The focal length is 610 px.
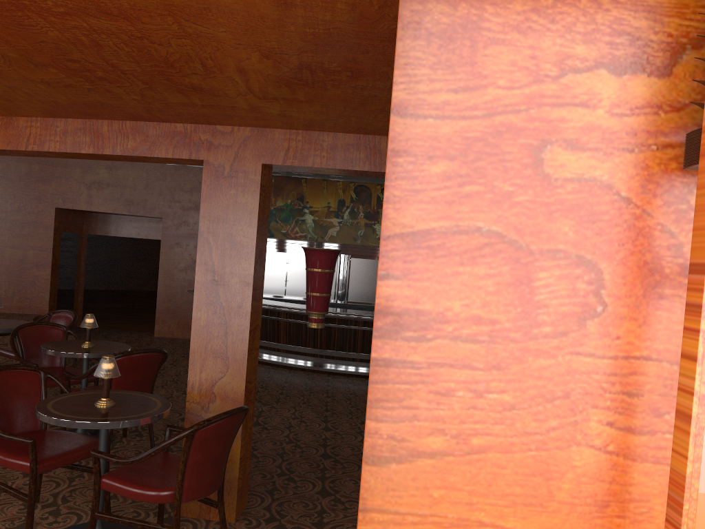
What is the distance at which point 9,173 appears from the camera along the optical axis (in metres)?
11.4

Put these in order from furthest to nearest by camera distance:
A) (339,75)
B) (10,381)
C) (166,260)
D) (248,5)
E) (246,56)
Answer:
(166,260)
(10,381)
(339,75)
(246,56)
(248,5)

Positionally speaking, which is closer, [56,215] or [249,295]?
[249,295]

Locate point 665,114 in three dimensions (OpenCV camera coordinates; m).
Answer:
(0.47, -0.24, 0.92)

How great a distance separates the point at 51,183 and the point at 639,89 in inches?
486

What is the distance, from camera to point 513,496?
941 millimetres

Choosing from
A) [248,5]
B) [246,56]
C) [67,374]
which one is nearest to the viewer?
[248,5]

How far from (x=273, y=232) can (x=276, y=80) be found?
10.5m

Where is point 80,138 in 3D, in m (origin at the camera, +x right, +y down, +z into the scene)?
(-1.60, -0.79, 3.59)

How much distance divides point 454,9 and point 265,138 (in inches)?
103

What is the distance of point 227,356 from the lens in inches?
137

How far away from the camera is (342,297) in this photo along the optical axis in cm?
1299

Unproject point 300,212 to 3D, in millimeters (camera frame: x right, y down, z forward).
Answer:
(-1099, -1278, 12906)

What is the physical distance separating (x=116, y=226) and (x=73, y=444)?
34.4 ft

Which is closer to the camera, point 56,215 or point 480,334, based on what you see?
point 480,334

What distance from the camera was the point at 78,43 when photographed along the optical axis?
2170 mm

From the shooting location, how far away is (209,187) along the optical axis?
11.4ft

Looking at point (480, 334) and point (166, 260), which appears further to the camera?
point (166, 260)

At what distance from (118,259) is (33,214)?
12621 mm

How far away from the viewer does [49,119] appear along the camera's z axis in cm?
363

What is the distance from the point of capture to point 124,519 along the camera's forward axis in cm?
282

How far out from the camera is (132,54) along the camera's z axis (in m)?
2.26

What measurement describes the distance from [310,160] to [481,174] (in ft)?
8.40
